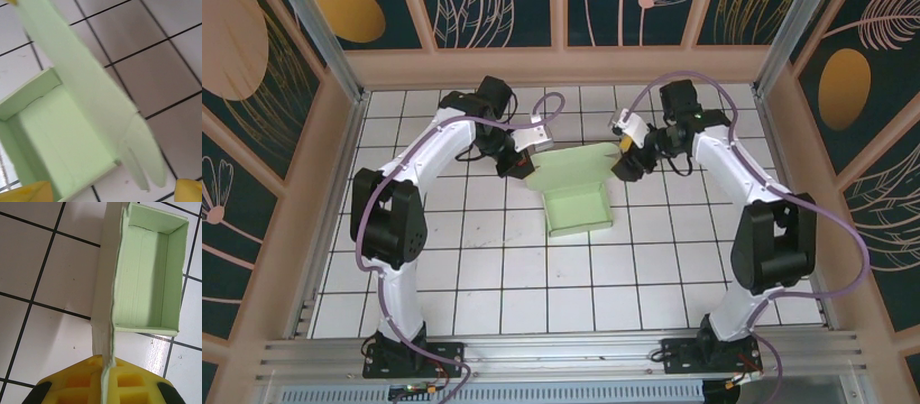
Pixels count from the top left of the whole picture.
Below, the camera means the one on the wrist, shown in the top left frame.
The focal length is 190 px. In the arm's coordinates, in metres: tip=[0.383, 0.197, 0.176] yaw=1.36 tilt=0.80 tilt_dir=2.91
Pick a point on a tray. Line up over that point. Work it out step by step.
Tray: at (59, 141)
Where the gripper would land: (110, 187)
Error right in the picture ≈ -0.068 m
Error up in the picture ≈ 0.061 m
Picture right, in the arm's axes = (cos(yaw), sin(yaw)) = (cos(1.36), sin(1.36)) = (0.209, 0.978)
Picture up, in the arm's axes = (-sin(yaw), cos(yaw)) = (-0.978, 0.209)
Move = error right · picture right + error up · picture up = -0.068 · (0.209, 0.978) + 0.061 · (-0.978, 0.209) = (-0.074, -0.054) m
Target = tip + move = (0.383, 0.197) + (-0.074, -0.054) = (0.309, 0.143) m
Length of the move = √((-0.074)² + (-0.054)²) = 0.092 m
Lined up before moving (within 0.02 m)? 0.092 ≥ 0.02, so no
